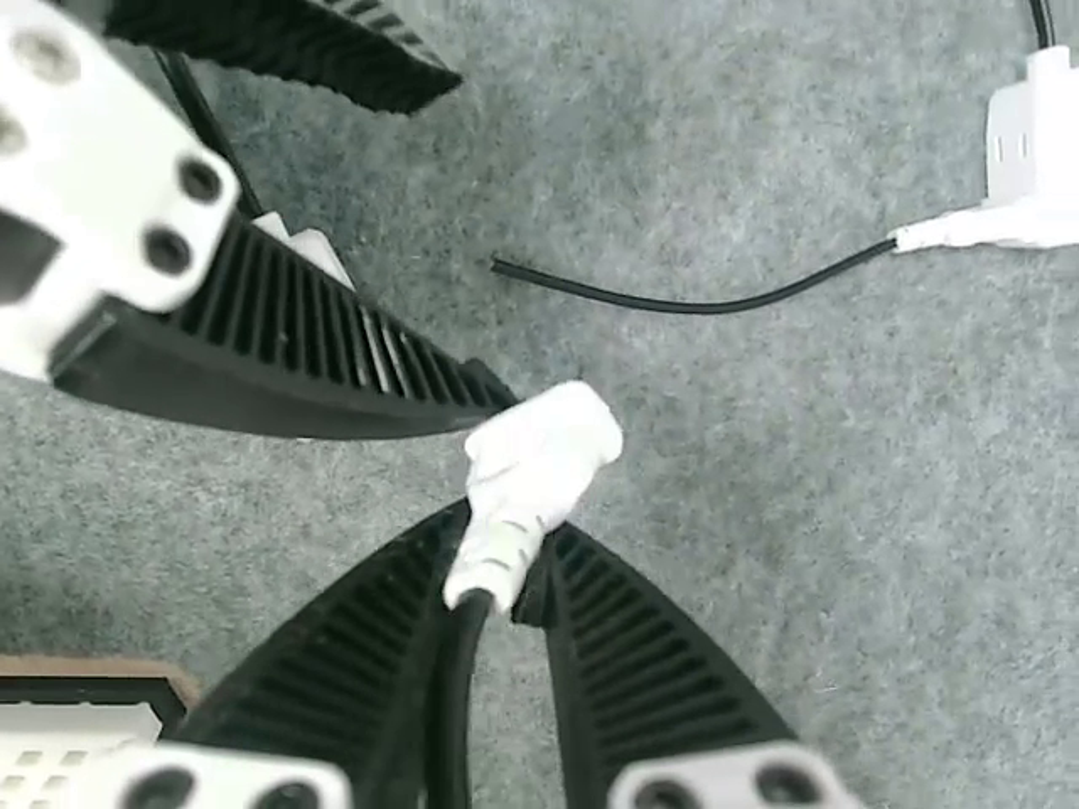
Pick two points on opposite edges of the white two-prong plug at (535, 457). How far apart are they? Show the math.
Physical size ≈ 4.0 cm
Edges: (445, 583), (587, 385)
Apparent size = √((587 − 445)² + (583 − 385)²) = 244 px
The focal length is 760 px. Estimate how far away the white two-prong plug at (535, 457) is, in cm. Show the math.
Distance from the camera = focal length × physical size / apparent size = 760 × 4.0 / 244 = 12.5 cm
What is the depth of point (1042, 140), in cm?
22.0
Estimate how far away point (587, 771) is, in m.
0.08
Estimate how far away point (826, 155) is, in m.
0.23
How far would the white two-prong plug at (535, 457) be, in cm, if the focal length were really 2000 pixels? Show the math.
Distance from the camera = focal length × physical size / apparent size = 2000 × 4.0 / 244 = 32.8 cm
